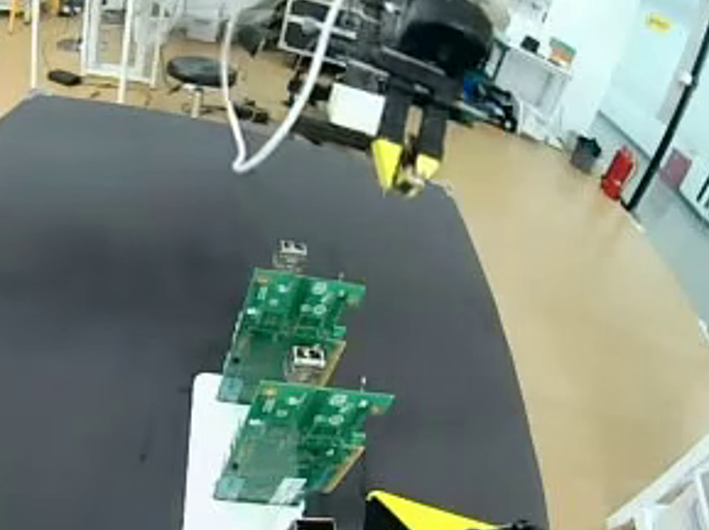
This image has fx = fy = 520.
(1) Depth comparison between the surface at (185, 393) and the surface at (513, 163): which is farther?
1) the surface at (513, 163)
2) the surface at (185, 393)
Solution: 1
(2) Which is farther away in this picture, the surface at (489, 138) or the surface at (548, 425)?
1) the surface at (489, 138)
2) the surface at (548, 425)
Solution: 1
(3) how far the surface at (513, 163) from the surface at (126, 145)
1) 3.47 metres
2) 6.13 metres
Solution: 1
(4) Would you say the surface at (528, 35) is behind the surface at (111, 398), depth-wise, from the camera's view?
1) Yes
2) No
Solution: 1
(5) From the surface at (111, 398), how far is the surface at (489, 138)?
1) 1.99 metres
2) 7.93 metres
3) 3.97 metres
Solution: 3
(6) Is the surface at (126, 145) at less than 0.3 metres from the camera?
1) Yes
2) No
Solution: 2
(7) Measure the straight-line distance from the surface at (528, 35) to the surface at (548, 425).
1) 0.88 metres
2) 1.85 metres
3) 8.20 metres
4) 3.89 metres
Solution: 4
